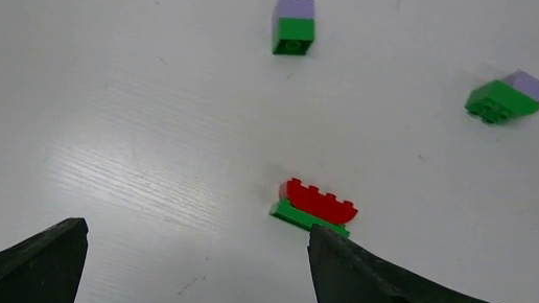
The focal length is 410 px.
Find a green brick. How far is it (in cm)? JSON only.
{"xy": [496, 102], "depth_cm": 35.5}
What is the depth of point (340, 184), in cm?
36.7
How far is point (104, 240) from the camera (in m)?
0.350
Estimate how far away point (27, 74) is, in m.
0.364
